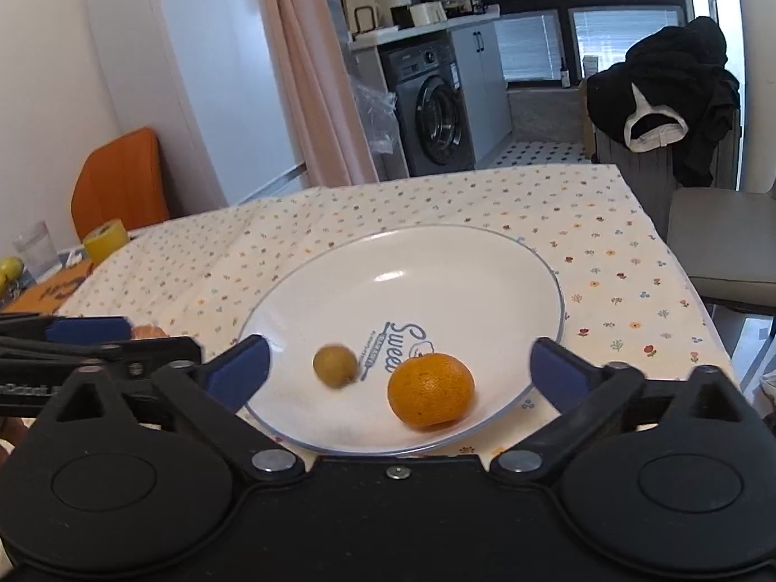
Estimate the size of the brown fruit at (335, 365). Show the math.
Actual size ≈ 2.6 cm
Opposite edges: (326, 345), (345, 385)
Size in the image = √((345 - 326)² + (385 - 345)²) = 44 px
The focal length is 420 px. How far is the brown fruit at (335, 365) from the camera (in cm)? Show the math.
Depth = focal length · actual size / size in the image = 420 · 2.6 / 44 = 24.8 cm
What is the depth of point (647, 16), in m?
1.922
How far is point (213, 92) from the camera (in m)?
0.998
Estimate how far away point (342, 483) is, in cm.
5.2
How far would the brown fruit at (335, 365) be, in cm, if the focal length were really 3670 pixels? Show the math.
Depth = focal length · actual size / size in the image = 3670 · 2.6 / 44 = 216.9 cm
